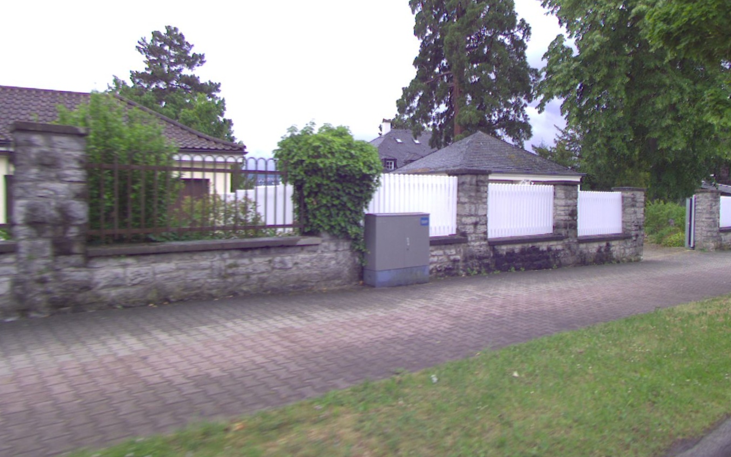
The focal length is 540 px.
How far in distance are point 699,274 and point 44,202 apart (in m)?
11.9

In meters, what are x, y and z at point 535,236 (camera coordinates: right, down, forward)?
(3.59, 0.16, 11.18)

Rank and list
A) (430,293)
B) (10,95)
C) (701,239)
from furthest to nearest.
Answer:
(701,239)
(10,95)
(430,293)

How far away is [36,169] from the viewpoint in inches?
228

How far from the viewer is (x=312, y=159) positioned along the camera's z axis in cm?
766

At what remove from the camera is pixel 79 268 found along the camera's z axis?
20.0 feet

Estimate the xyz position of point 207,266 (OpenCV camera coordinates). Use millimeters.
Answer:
(-1993, 453, 6938)

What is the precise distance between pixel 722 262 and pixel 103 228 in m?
14.6

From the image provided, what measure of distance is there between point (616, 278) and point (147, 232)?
8204 mm

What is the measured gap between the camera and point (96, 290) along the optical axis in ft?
20.3

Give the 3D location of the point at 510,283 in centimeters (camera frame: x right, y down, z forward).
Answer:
(242, 88, 889)

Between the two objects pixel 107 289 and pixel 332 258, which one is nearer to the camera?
pixel 107 289

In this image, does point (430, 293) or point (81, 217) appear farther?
point (430, 293)

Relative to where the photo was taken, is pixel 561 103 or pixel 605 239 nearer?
pixel 605 239

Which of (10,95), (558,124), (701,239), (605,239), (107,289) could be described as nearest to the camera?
(107,289)

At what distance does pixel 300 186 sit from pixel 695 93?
83.3ft

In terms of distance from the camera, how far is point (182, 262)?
6.77 metres

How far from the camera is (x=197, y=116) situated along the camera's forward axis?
42186mm

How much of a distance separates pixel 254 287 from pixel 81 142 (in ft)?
8.91

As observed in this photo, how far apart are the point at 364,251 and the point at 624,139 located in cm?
2686

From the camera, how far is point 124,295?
6.37 meters

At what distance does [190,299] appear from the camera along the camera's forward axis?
22.3ft

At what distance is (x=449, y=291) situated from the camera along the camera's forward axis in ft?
26.1
